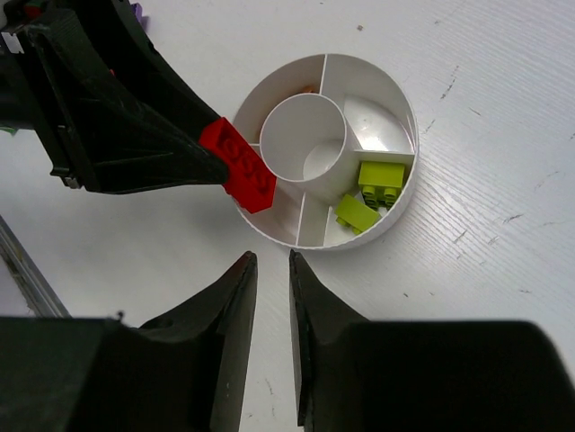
If we want the yellow-green lego at 354,215 and the red lego at 250,184 less likely to touch, which way should the yellow-green lego at 354,215 be nudged sideways in the picture, left or right? -> right
Of the gripper's right or left sides in the wrist camera view, which one has the yellow-green lego at 354,215? -> right
